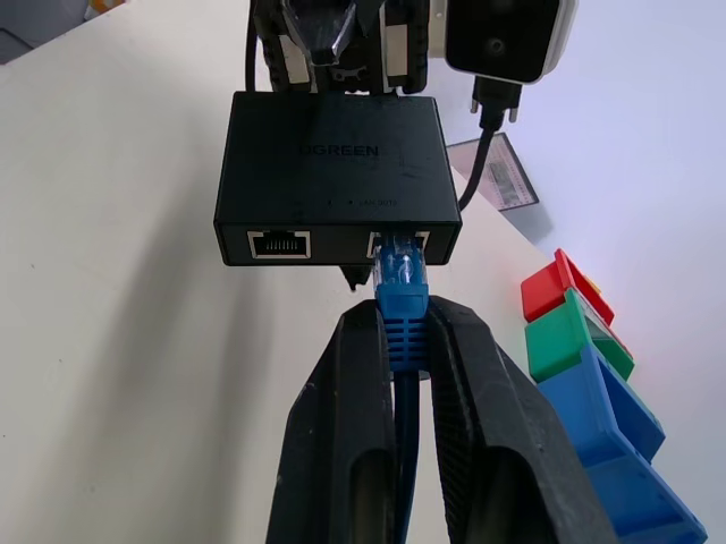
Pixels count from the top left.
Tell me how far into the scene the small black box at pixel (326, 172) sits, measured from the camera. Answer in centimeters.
11.9cm

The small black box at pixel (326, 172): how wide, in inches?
2.4in

